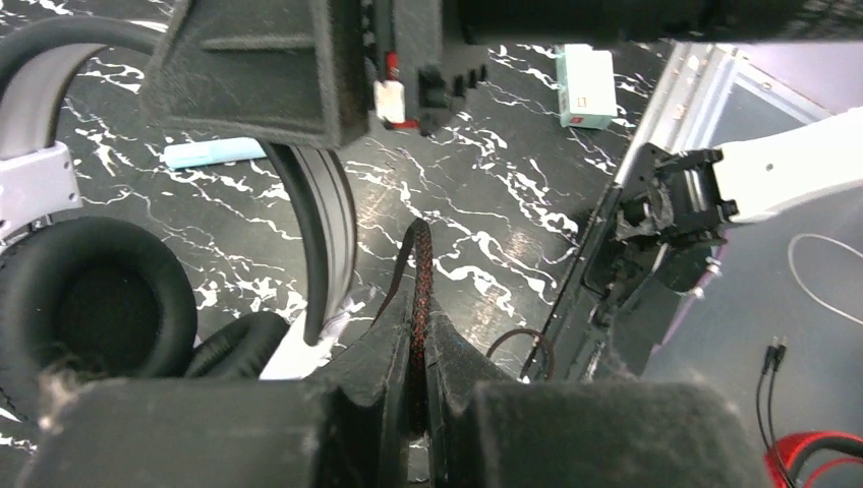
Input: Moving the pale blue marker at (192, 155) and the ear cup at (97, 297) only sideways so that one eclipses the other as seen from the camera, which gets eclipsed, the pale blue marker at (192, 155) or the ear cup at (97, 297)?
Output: The pale blue marker.
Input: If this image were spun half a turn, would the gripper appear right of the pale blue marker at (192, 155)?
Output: No.
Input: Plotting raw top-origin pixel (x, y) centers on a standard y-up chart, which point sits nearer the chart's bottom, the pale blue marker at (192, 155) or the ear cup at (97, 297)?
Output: The pale blue marker.
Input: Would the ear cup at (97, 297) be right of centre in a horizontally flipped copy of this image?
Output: Yes.
